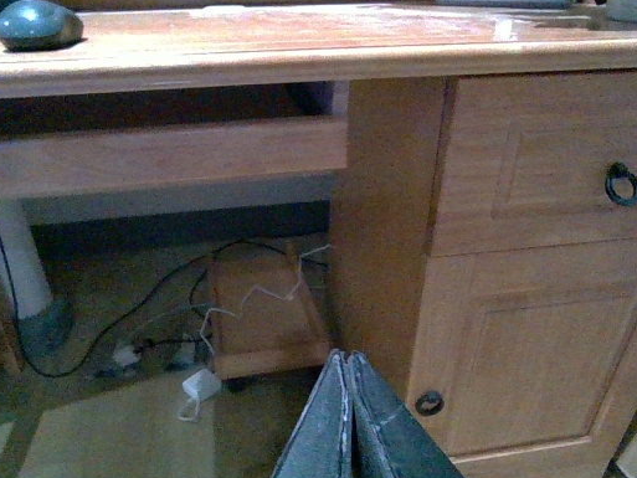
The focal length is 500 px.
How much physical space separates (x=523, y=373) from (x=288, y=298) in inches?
26.67

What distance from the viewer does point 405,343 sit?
0.68 m

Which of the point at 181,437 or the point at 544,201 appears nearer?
the point at 544,201

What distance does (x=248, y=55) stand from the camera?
0.40 meters

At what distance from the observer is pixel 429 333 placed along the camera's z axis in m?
0.63

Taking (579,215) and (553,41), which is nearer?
(553,41)

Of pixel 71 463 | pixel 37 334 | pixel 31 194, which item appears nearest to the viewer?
pixel 31 194

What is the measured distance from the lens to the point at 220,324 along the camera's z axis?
3.887ft

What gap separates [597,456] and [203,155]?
0.85 metres

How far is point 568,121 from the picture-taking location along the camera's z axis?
1.680ft

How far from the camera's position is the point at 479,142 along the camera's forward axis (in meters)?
0.51

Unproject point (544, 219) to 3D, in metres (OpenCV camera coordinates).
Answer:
(0.257, -0.022, 0.570)

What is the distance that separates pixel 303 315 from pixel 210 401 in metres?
0.30

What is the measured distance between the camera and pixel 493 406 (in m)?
0.73

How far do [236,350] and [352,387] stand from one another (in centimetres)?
105.3

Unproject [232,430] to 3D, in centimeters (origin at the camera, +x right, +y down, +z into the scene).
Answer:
(-17.8, 39.7, 100.2)

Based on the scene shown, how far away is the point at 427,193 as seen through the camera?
1.838ft

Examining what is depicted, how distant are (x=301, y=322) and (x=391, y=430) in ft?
3.69

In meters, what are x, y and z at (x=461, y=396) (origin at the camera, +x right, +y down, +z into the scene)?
(0.205, 0.227, 0.706)

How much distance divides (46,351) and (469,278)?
1.10m

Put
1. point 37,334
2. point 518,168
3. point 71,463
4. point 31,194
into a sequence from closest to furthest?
point 31,194 → point 518,168 → point 71,463 → point 37,334

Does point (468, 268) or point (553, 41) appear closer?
point (553, 41)

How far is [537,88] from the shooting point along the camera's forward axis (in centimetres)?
48.9
